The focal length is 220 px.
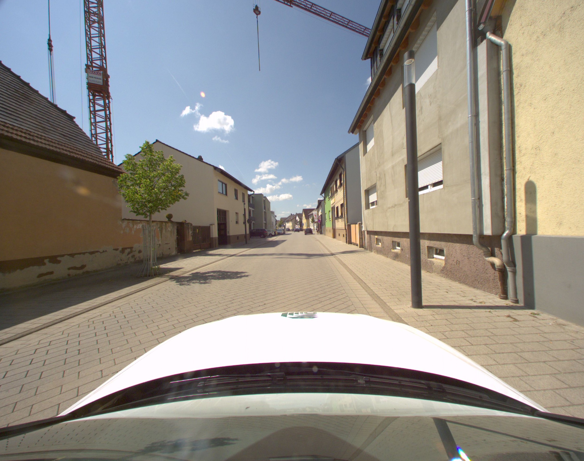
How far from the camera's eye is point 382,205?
370 inches

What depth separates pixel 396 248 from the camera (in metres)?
8.95

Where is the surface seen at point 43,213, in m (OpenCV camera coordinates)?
(-8.03, -0.48, 6.94)

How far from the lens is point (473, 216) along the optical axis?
4218mm

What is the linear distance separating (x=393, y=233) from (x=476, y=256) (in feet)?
13.4

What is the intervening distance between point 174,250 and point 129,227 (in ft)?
12.7

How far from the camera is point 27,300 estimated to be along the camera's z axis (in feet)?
16.7

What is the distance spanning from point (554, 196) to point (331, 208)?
25.8 meters

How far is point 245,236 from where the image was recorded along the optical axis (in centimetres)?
2949

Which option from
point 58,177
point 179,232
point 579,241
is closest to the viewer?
point 579,241

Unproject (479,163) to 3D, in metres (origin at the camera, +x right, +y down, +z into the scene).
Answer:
(3.50, -1.24, 4.18)

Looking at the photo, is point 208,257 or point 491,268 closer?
point 491,268

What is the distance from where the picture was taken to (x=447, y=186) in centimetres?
514

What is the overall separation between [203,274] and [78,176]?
236 inches

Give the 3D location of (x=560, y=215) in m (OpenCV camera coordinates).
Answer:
(3.73, -0.19, 3.09)

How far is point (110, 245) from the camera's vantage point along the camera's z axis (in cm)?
934

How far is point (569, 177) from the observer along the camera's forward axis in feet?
9.75

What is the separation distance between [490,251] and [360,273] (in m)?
3.25

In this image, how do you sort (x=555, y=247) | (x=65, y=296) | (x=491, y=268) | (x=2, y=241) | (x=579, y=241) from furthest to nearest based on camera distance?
1. (x=2, y=241)
2. (x=65, y=296)
3. (x=491, y=268)
4. (x=555, y=247)
5. (x=579, y=241)

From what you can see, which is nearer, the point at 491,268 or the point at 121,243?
the point at 491,268

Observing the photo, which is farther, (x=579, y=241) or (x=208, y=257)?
(x=208, y=257)

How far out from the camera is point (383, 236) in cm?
987

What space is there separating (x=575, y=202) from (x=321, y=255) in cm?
935
